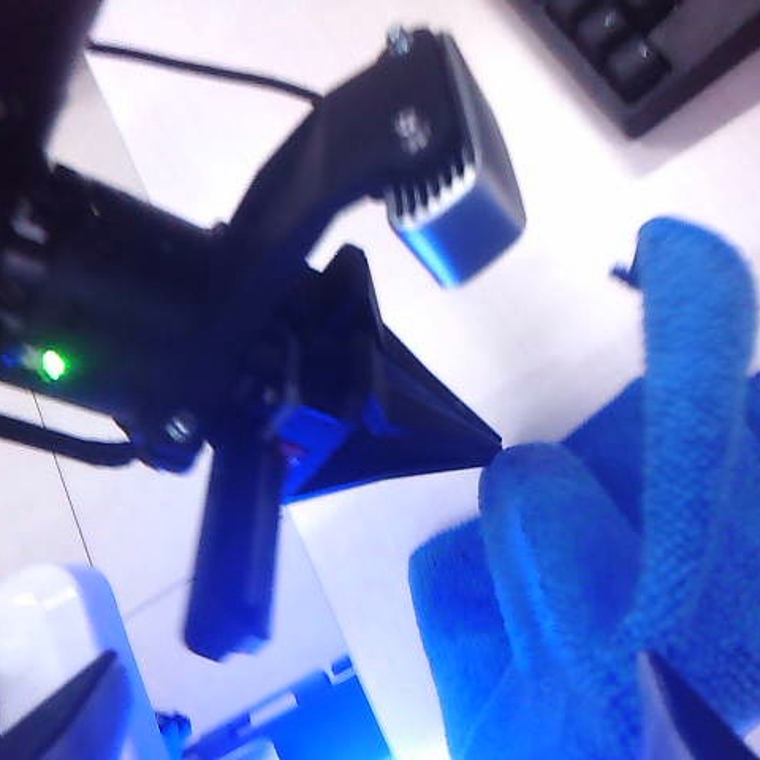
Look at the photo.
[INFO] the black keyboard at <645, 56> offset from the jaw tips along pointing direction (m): 0.23
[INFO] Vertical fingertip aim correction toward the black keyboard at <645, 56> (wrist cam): up
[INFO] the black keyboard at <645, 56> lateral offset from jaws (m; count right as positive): +0.08
